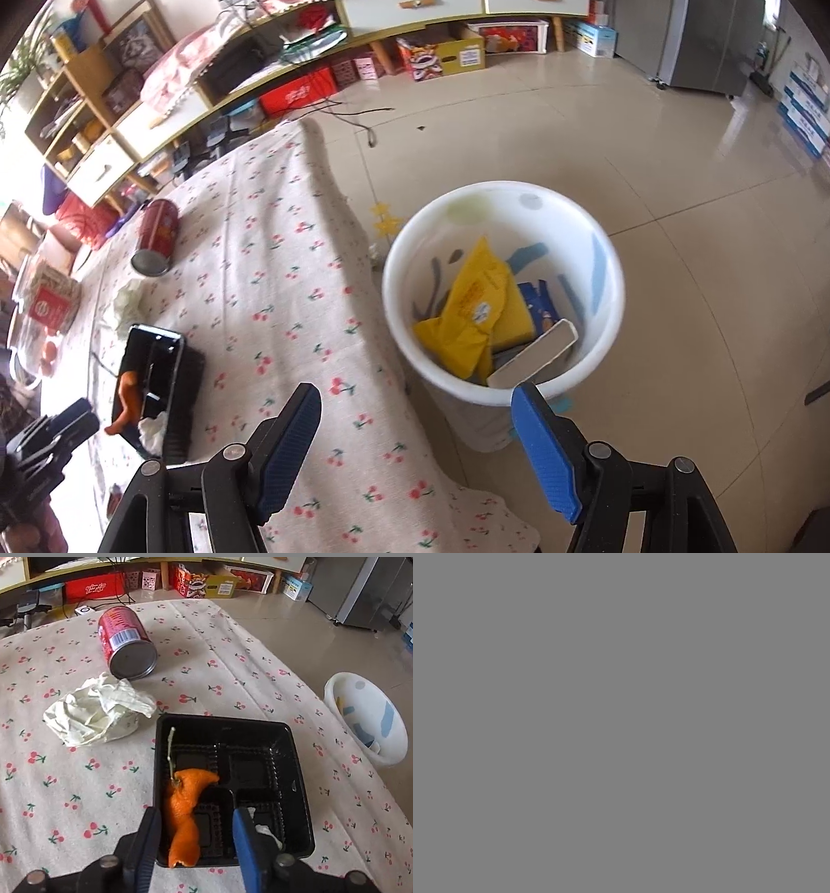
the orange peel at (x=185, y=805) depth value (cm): 15.1
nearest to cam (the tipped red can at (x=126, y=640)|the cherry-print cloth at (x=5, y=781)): cherry-print cloth
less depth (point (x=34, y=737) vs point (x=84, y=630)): point (x=34, y=737)
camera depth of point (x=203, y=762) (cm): 20.4
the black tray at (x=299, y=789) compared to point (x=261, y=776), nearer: black tray at (x=299, y=789)
